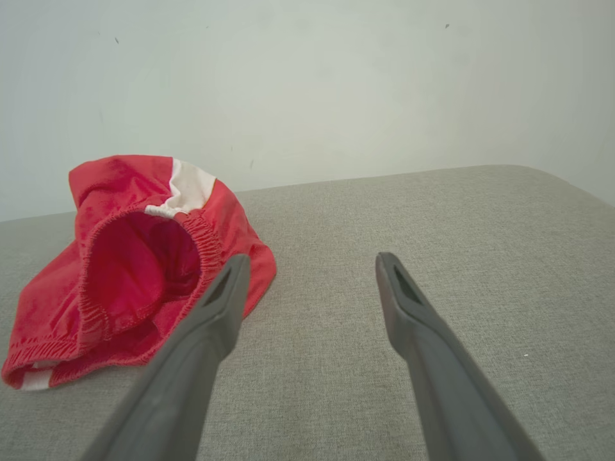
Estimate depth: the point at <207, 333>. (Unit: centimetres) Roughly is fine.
8 centimetres
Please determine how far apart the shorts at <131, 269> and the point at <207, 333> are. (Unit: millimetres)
172 millimetres
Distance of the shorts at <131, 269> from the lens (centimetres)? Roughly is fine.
22 centimetres
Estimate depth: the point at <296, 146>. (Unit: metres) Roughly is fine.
0.67 metres
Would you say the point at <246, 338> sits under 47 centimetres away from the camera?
yes
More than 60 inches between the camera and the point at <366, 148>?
no
